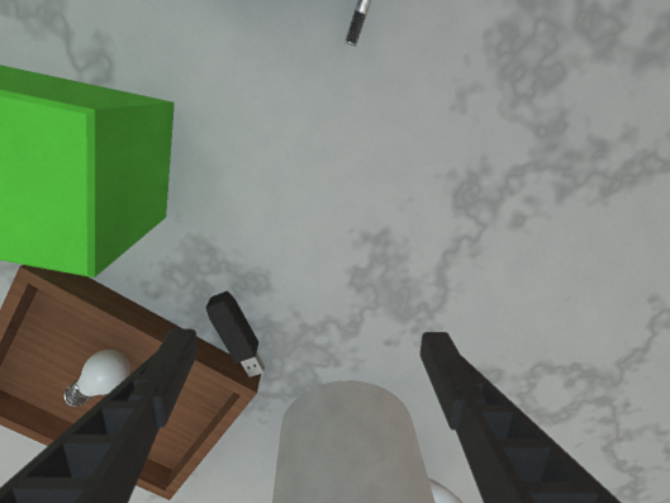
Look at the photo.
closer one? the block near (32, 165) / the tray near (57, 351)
The block.
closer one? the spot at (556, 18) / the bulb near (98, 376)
The spot at (556, 18).
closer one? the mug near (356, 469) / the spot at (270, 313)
The mug near (356, 469).
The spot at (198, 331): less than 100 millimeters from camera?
No.
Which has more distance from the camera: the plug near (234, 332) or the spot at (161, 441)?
The spot at (161, 441).
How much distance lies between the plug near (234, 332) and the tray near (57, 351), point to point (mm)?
Roughly 99 millimeters.
